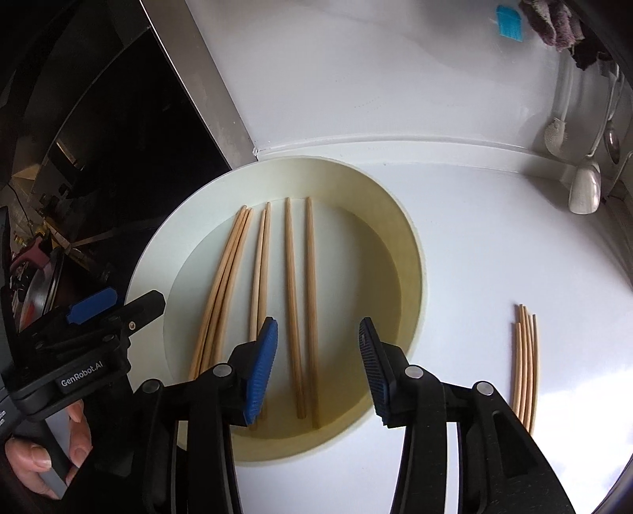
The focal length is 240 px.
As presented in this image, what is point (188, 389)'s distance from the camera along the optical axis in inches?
2.70

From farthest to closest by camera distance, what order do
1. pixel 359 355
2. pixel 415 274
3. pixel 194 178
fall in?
pixel 194 178 > pixel 359 355 > pixel 415 274

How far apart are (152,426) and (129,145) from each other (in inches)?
14.25

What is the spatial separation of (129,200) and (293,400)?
435mm

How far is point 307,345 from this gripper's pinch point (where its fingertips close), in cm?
7.5

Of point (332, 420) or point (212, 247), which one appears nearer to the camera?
point (332, 420)

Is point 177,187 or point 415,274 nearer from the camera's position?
point 415,274

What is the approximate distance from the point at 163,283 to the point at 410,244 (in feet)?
0.892

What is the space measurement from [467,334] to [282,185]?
0.834 feet

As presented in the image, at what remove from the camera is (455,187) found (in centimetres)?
27.6

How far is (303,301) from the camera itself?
0.219 metres

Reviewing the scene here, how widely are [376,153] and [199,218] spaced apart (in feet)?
0.839

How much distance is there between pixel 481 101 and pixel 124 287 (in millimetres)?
583

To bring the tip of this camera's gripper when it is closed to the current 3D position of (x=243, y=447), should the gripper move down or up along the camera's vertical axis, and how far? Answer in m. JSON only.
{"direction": "down", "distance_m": 0.095}

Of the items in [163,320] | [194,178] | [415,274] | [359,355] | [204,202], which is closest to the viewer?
[415,274]

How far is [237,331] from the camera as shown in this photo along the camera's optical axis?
21.8 centimetres

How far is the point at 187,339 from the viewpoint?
0.225 meters

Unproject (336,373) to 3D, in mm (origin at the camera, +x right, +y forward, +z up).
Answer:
(15, 181, -83)

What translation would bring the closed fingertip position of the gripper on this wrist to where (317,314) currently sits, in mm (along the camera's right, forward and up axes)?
(-2, 81, -2)

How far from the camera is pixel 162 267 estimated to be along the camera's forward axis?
252 millimetres

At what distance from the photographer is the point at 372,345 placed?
0.094 meters

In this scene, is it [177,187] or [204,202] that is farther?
[177,187]

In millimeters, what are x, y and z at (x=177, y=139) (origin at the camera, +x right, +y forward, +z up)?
(-174, 234, 162)

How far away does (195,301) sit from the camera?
0.808 ft

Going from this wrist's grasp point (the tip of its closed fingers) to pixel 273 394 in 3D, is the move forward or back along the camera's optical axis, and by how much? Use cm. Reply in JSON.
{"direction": "forward", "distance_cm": 5.3}

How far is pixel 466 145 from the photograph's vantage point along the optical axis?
264mm

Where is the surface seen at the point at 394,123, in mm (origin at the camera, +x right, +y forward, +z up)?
(104, 276, 200)
